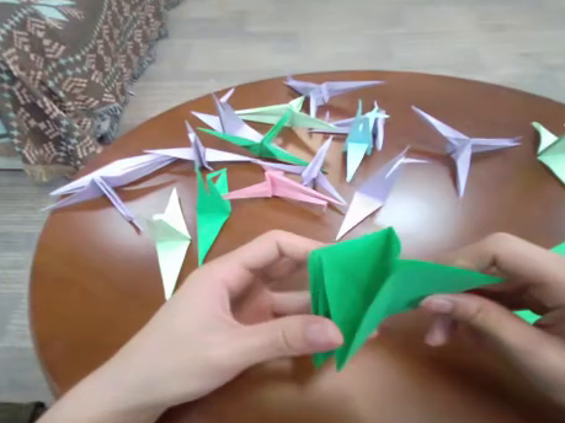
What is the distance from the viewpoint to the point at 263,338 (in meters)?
0.148

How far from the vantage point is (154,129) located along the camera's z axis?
0.435m

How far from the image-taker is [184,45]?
6.207 feet

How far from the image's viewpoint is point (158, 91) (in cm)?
167.7

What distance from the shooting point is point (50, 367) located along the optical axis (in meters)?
0.247

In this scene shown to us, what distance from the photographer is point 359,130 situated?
38.1 cm

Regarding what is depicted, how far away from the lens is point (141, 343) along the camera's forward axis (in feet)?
0.556

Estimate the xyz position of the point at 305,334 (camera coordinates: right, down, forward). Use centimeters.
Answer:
(0.9, 6.5, 14.7)

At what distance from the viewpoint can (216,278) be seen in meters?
0.179

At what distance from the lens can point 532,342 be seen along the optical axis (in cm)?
16.7
